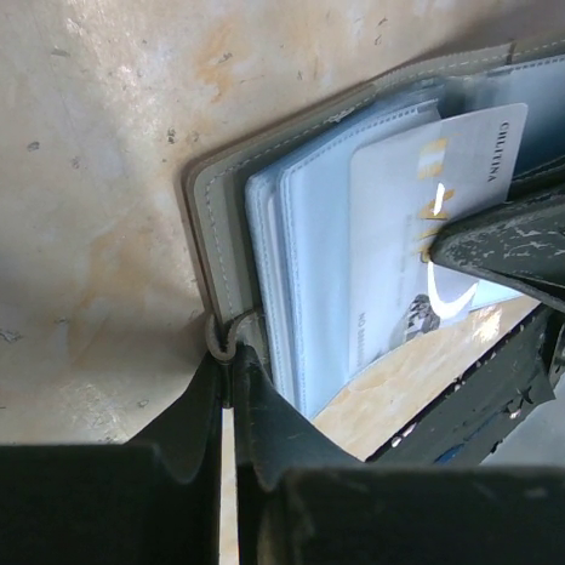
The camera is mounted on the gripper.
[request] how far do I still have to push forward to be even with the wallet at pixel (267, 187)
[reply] about 1.3 centimeters
